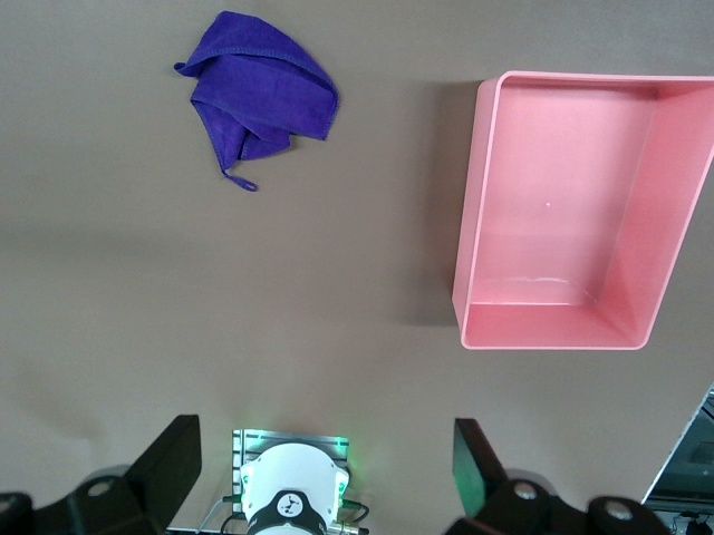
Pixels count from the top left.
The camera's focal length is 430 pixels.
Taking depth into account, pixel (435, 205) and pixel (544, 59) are 21.2 centimeters apart.
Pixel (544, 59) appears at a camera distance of 50.3 centimeters.
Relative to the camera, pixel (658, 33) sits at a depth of 49.5 centimeters.
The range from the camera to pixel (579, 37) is 49.4 centimeters.
